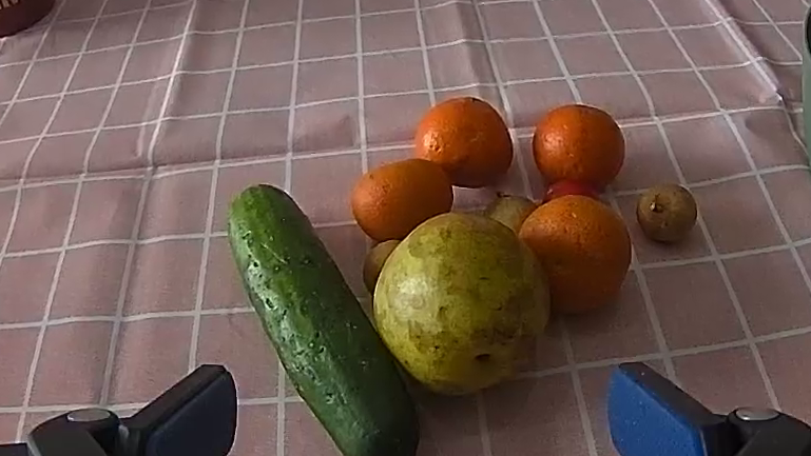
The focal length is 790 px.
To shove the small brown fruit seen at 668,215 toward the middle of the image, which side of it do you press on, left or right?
right
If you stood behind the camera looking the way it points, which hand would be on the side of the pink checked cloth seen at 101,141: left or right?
left
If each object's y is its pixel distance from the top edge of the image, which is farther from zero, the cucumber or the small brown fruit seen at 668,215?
the cucumber
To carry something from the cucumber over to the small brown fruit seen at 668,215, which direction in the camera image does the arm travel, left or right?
right
